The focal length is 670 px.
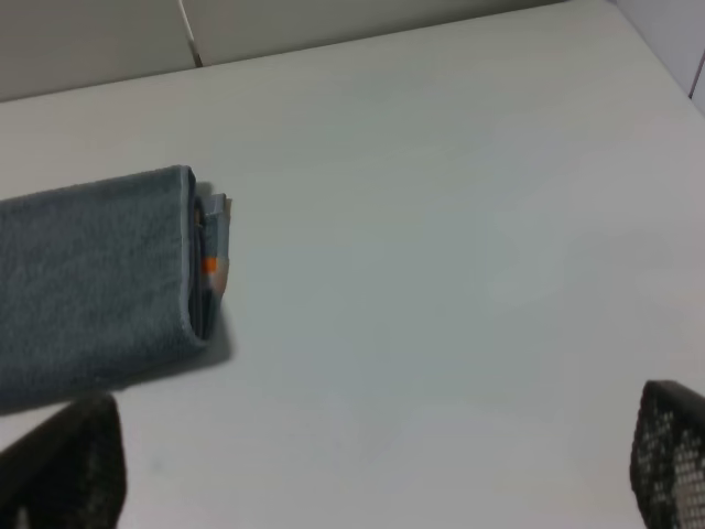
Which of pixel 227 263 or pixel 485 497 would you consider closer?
pixel 485 497

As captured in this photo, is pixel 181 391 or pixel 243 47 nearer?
pixel 181 391

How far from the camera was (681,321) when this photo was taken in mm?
423

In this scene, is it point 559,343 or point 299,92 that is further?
point 299,92

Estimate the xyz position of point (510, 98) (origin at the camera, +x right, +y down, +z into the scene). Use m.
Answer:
(0.133, -0.143, 0.580)

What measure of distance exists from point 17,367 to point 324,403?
0.646 feet

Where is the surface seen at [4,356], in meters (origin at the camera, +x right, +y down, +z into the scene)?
(-0.224, 0.059, 0.434)

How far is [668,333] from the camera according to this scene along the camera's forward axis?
16.46 inches

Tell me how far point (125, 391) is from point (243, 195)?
0.591ft

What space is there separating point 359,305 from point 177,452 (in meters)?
0.146

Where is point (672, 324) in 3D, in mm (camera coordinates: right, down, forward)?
(197, 37, 422)

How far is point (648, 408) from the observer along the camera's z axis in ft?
0.351

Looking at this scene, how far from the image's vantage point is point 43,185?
0.556 m

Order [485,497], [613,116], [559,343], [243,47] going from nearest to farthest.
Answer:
[485,497]
[559,343]
[613,116]
[243,47]

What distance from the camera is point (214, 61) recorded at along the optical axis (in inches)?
26.13

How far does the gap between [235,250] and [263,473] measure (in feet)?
0.572

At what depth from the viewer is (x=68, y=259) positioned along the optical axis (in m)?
0.484

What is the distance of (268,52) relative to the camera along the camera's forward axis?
0.665 m

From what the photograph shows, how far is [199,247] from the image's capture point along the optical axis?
49.8 cm

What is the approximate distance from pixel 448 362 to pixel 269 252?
15.7 cm

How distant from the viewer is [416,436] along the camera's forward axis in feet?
1.279

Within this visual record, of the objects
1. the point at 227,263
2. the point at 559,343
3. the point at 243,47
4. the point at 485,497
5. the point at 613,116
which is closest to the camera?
the point at 485,497

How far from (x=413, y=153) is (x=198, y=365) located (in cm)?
24.2
